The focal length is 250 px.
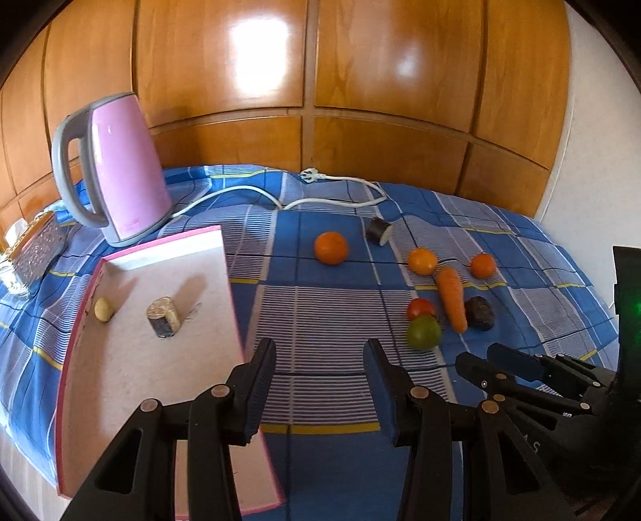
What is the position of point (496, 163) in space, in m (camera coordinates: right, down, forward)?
(0.469, -0.305, 0.470)

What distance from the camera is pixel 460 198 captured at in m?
0.51

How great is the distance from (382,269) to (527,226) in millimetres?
513

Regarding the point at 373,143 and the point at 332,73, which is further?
the point at 373,143

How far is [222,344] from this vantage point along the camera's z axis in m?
0.20

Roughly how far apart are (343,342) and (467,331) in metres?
0.14

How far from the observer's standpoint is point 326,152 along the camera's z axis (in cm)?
47.0

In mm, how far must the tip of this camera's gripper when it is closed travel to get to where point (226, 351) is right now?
105

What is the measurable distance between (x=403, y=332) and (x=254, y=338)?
0.464 feet

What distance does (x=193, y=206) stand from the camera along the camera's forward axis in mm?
388

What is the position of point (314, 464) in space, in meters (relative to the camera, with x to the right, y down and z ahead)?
(-0.003, 0.127, 0.135)

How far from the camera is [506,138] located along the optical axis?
41.5 cm

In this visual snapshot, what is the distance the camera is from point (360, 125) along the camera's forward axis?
0.43 metres

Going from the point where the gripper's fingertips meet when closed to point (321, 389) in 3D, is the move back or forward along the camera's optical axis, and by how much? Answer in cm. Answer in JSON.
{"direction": "forward", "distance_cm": 4.9}

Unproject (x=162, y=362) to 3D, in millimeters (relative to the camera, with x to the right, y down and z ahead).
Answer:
(-138, 74, 178)

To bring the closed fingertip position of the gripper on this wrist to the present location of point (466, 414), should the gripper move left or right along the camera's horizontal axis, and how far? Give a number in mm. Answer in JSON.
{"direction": "right", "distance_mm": 52}

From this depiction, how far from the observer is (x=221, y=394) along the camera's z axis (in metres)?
0.07

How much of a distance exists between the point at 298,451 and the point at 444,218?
44.7 centimetres

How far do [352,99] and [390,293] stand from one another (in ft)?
1.29

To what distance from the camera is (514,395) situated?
9.0cm

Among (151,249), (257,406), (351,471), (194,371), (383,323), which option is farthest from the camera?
(151,249)

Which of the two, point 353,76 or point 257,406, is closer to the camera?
point 257,406

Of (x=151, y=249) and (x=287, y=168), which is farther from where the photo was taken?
(x=287, y=168)

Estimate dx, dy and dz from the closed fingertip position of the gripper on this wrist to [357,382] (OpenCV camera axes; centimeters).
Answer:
(3.2, 4.9, 5.6)

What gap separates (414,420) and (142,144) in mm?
431

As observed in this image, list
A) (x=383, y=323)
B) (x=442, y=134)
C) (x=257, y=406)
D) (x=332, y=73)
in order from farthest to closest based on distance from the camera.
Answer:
(x=442, y=134) → (x=332, y=73) → (x=383, y=323) → (x=257, y=406)

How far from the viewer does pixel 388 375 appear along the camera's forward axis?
0.09m
